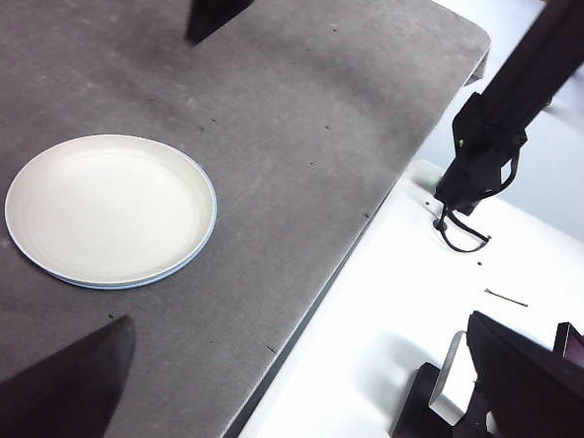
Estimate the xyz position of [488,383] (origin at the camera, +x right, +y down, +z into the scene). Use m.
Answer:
(0.047, 0.039, 0.107)

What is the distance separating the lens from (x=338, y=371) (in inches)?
17.70

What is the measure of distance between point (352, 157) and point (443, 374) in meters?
0.35

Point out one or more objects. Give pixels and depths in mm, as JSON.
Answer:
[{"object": "white plate", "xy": [110, 208], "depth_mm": 508}]

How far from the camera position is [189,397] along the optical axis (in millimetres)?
412

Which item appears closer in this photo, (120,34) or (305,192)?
(305,192)

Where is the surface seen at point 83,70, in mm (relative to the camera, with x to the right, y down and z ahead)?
(-287, -205, 629)

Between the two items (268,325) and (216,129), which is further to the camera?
(216,129)

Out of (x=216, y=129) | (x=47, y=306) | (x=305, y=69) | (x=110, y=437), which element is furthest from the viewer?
(x=305, y=69)

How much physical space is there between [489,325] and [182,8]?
793 millimetres

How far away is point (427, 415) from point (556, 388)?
1.266 ft

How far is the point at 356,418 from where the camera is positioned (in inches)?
16.77

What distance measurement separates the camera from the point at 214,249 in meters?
0.51

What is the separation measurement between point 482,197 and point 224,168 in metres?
0.33

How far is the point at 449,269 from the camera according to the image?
1.802 feet

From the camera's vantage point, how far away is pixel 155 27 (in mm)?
719

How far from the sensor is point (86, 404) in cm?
10.0

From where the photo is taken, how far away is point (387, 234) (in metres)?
0.56
